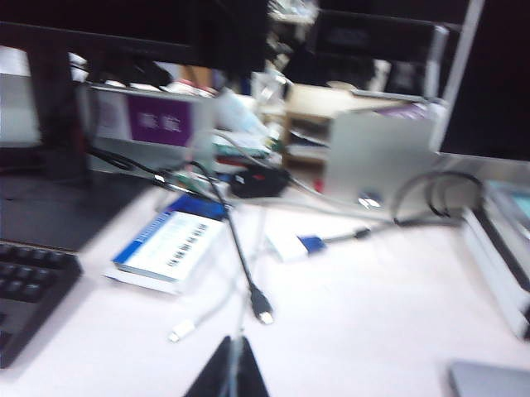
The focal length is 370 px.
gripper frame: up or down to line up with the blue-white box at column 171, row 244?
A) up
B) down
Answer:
B
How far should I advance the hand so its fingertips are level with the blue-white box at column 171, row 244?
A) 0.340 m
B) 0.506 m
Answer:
A
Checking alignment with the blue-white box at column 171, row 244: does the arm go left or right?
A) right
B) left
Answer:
B
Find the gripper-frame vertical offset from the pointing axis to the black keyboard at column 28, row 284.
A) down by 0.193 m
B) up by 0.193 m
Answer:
A
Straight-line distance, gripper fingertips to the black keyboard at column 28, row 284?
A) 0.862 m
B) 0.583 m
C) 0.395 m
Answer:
C
